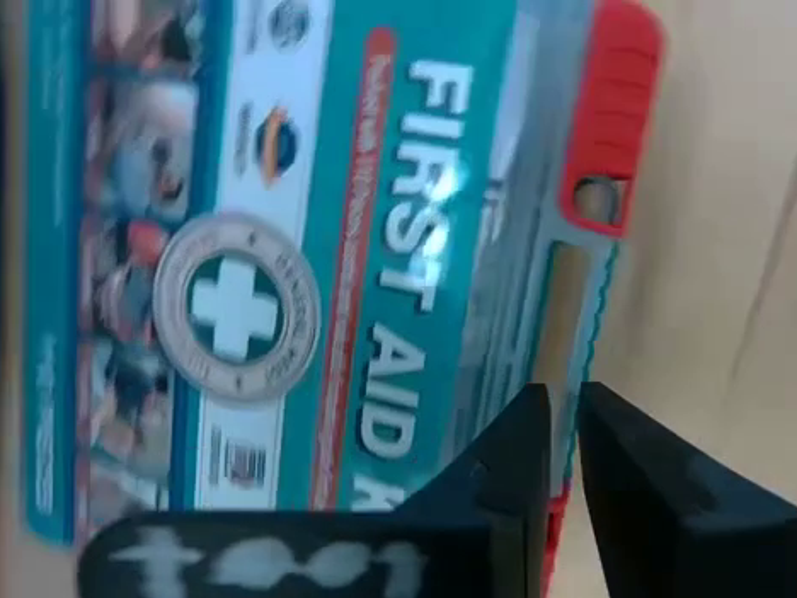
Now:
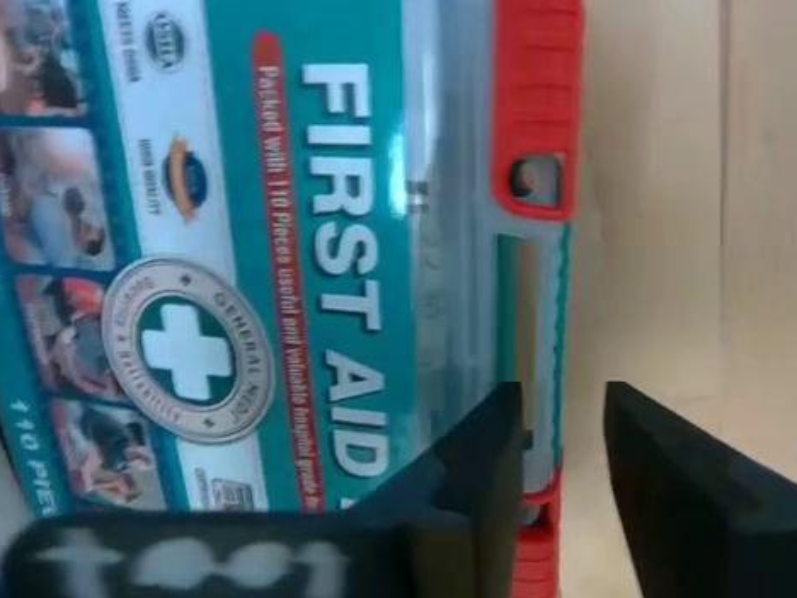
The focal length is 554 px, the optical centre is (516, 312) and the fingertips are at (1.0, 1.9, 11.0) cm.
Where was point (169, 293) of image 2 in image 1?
[232, 251]
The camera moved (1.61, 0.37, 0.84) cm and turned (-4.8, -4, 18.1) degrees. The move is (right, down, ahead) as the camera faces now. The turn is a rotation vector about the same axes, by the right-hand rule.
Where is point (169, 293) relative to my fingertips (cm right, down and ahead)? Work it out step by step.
Match in image 1: (232, 251)
Lens distortion: small
With the camera's turn undone = (232, 251) rotated by (4.8, 4, -18.1) degrees = (265, 290)
Parallax in x = 265 − 169 = 96 px
Pixels from centre = 265 − 516 = -251 px
Depth = (focal length × move right − pixels from centre × move ahead) / parallax = (554 × 1.61 − (-251) × 0.84) / 96 = (891.94 − (-210.84)) / 96 = 1102.78 / 96 = 11.5 cm
Right of the camera = (x − centre x) × depth / focal length = (169 − 516) × 11.5 / 554 = -7.2 cm
Down from the camera = (y − centre y) × depth / focal length = (293 − 312) × 11.5 / 554 = -0.4 cm
From the fingertips = (right, down, depth) − fingertips = (-7.2, -0.4, 11.5) − (1.0, 1.9, 11.0) = (-8.2, -2.3, 0.5) cm
If I closed now, would that point be between the fingertips? no
